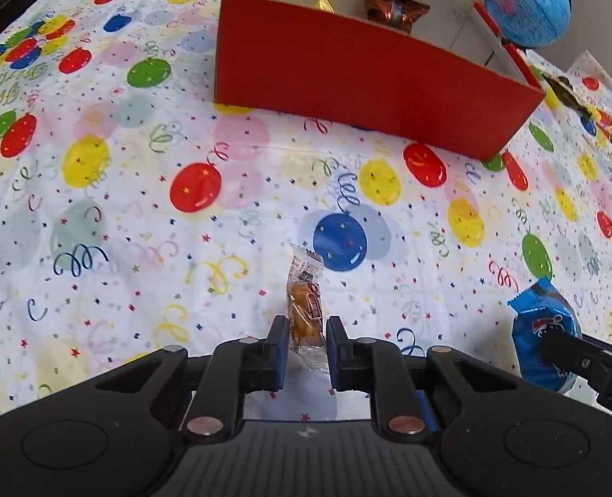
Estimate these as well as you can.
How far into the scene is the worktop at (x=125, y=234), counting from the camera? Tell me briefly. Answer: 20.8 cm from the camera.
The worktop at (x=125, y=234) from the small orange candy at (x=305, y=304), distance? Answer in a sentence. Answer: It's about 13.5 cm.
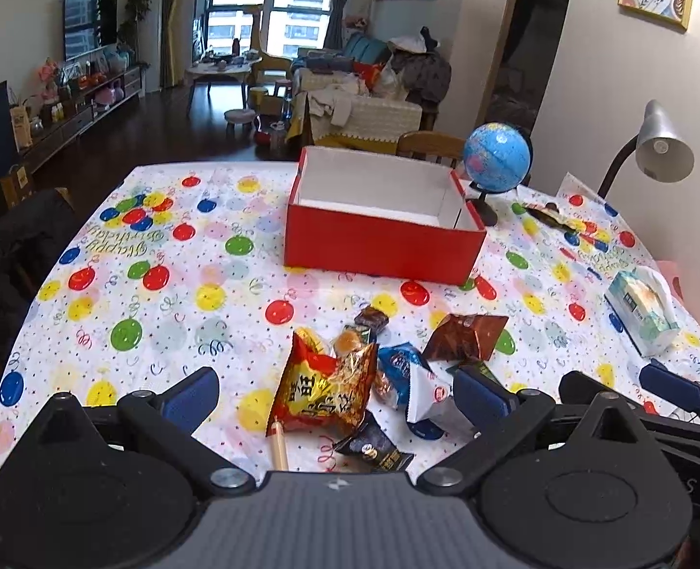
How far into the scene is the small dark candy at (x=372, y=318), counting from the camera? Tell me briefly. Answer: 45.0 cm from the camera.
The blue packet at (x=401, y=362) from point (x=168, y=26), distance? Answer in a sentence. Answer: It's about 513.5 cm.
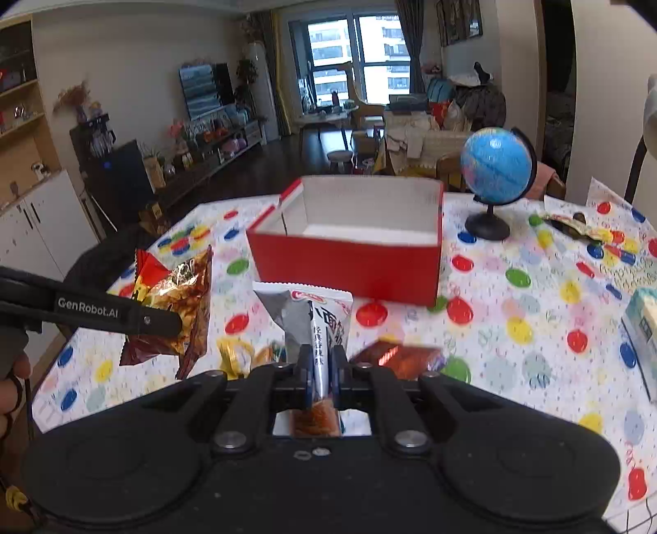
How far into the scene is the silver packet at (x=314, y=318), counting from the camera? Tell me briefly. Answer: 14.4 cm from the camera.
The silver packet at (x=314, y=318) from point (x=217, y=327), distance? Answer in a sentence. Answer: It's about 34.9 cm.
